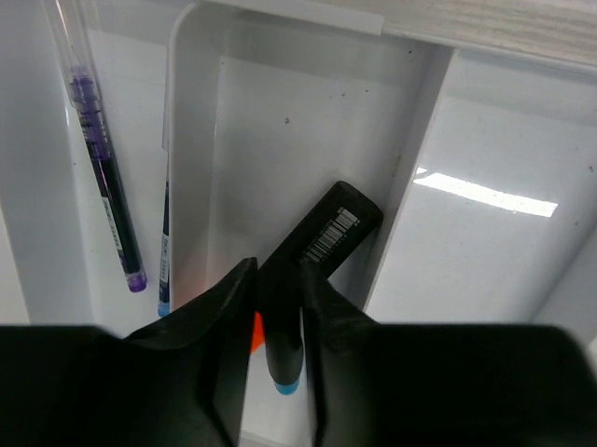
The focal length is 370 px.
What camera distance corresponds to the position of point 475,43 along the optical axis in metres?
0.095

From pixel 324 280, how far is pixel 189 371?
0.061 metres

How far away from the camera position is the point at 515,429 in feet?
0.094

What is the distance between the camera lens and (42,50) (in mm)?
150

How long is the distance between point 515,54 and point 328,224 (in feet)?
0.272

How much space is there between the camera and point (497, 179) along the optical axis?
14.1cm

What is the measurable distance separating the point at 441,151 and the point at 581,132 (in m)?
0.046

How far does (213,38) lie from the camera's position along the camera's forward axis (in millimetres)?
131

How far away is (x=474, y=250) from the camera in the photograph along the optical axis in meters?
0.156

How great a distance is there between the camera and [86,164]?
0.591 ft

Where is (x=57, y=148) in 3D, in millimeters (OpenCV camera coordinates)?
(-111, -37, 172)

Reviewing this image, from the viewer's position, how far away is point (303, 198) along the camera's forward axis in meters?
0.162

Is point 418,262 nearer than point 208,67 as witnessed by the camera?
No

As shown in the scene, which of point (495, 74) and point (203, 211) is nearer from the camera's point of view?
point (495, 74)

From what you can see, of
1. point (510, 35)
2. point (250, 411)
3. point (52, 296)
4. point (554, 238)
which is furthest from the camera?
point (250, 411)

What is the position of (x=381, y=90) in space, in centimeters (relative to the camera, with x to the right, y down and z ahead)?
(3.4, -5.1, 13.5)

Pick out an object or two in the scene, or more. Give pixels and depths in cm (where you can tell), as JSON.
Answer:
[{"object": "black marker", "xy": [326, 234], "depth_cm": 15.1}, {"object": "blue pen", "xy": [165, 265]}, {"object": "purple pen", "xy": [110, 187], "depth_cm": 17.4}, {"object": "white tray", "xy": [308, 120], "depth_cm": 14.6}]

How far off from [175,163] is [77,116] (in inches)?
2.61
